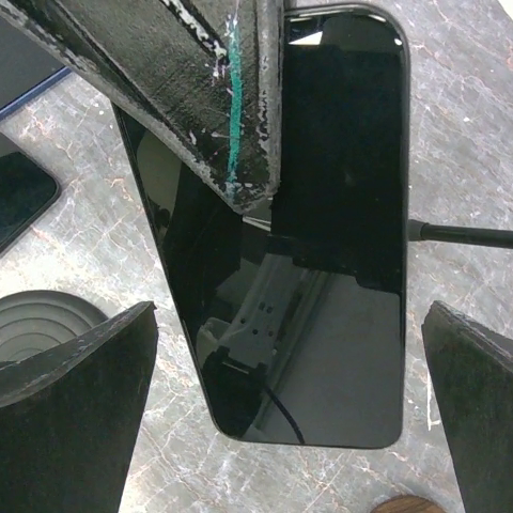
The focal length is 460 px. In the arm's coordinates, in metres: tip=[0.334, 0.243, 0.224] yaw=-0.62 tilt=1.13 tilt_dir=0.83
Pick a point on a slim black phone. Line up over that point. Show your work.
Slim black phone: at (285, 273)
Where the gripper would land: (289, 309)
Offset right in the image ≈ -0.006 m
Offset up in the image ≈ 0.008 m
Image right, in the arm's axes = (cos(yaw), sin(yaw)) = (cos(-0.62), sin(-0.62)) = (0.814, -0.581)
Image up, in the arm's axes = (-sin(yaw), cos(yaw)) = (0.581, 0.814)
Move = offset right × image right + offset up × image up = -0.006 × (0.814, -0.581) + 0.008 × (0.581, 0.814) = (0.000, 0.010) m
Goal = tip + move = (0.334, 0.243) + (0.000, 0.010) = (0.334, 0.253) m
Distance to move = √(0.000² + 0.010²) = 0.010 m
Already lined up (within 0.02 m)? 0.010 < 0.02, so yes
